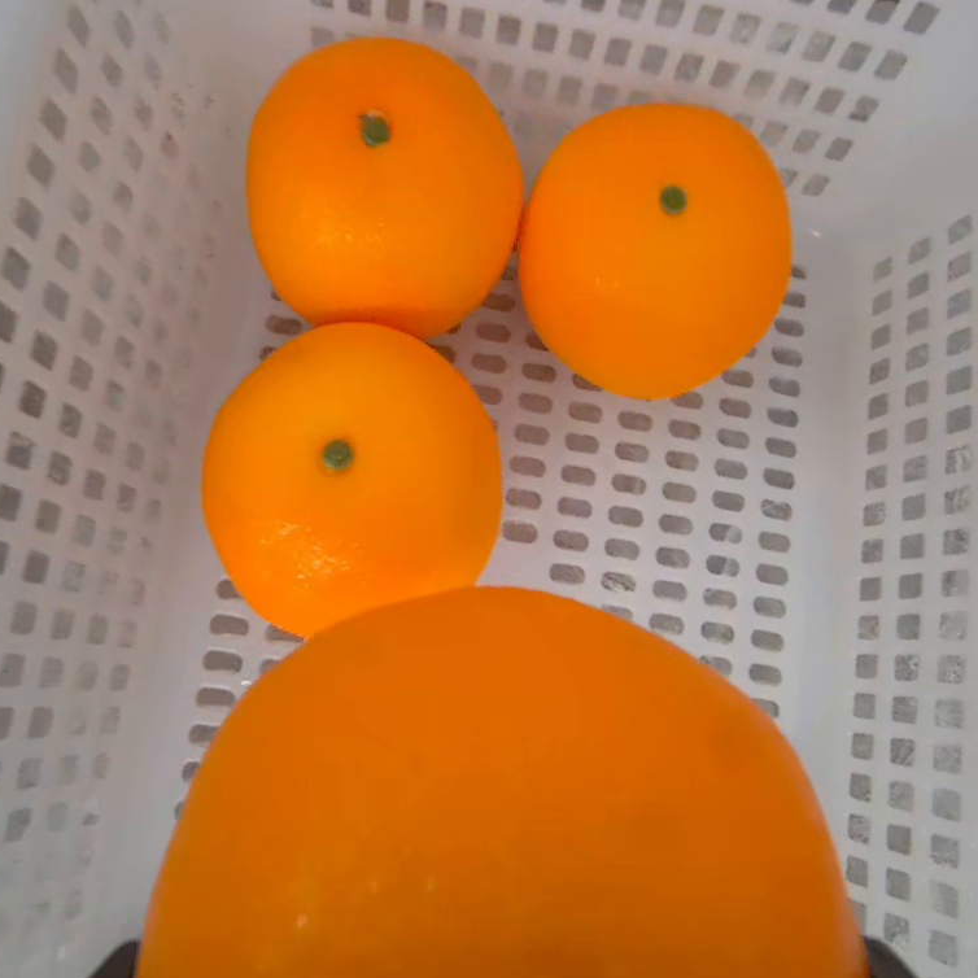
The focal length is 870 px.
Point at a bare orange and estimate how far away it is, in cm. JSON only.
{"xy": [379, 157], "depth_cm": 22.0}
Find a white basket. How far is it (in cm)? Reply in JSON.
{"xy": [931, 519], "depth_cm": 23.7}
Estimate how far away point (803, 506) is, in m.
0.273
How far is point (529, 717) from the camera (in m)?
0.076
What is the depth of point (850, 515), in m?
0.266
